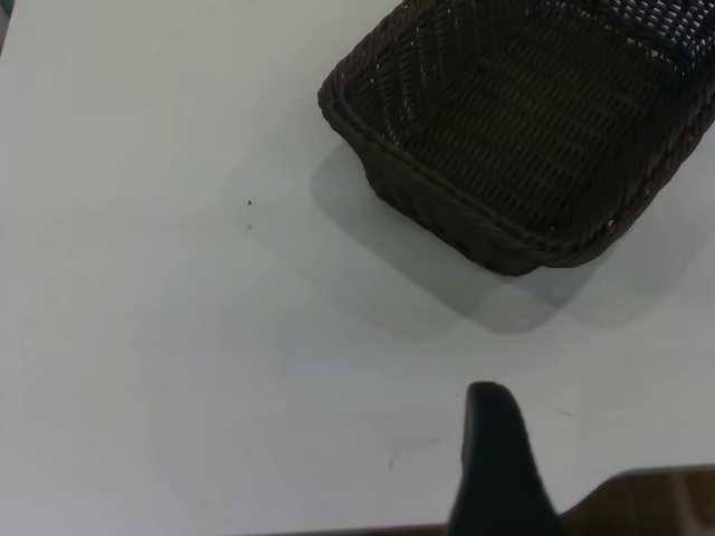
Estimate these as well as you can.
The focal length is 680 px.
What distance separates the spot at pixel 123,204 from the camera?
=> Approximately 20.4in.
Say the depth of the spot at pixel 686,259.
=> Approximately 18.8in.
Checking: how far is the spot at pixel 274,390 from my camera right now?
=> Approximately 17.6in.
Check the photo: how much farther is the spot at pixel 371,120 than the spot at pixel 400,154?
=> Approximately 2.8in.
